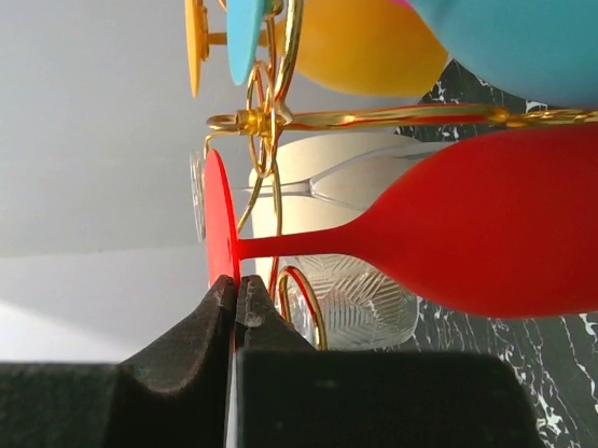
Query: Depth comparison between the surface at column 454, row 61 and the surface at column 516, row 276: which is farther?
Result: the surface at column 454, row 61
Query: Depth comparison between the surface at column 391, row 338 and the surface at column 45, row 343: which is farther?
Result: the surface at column 45, row 343
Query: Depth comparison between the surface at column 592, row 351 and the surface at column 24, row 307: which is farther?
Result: the surface at column 24, row 307
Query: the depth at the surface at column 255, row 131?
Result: about 23.2 cm
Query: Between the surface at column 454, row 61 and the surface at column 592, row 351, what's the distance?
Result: about 36.7 cm
